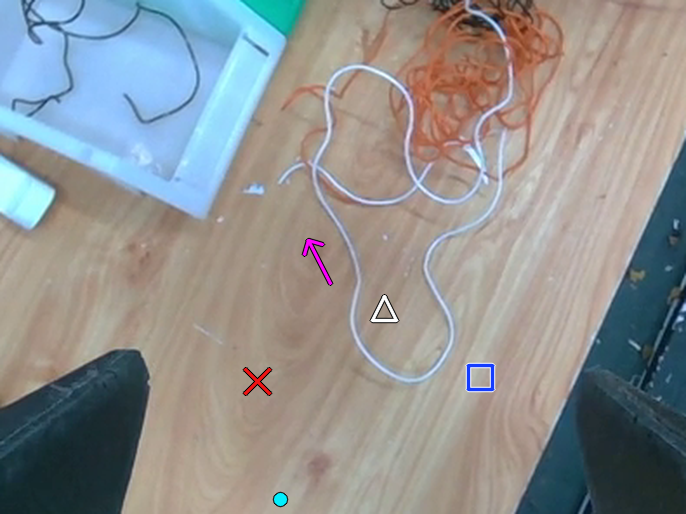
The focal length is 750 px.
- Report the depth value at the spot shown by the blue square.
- around 44.4 centimetres
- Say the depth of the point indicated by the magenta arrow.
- around 46.4 centimetres
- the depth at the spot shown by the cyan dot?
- around 44.4 centimetres
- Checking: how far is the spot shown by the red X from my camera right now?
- around 45.4 centimetres
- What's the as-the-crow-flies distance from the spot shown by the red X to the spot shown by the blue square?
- around 13.4 centimetres
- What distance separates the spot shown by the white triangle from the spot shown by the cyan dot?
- around 13.0 centimetres
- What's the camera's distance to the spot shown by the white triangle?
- around 45.5 centimetres
